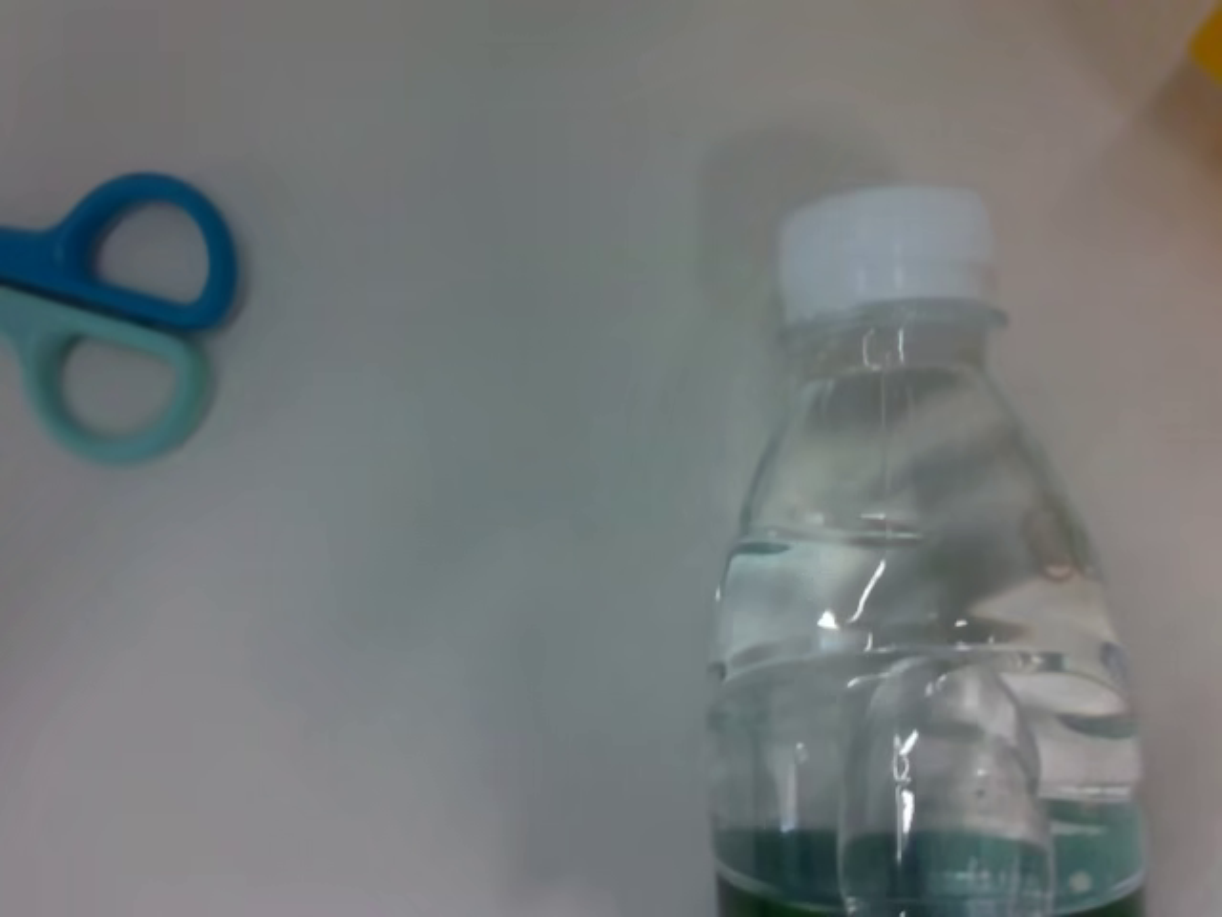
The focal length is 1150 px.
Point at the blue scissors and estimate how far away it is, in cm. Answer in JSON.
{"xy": [58, 304], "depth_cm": 21.7}
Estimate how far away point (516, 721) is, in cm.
20.5
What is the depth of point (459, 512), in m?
0.209
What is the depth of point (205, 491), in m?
0.215
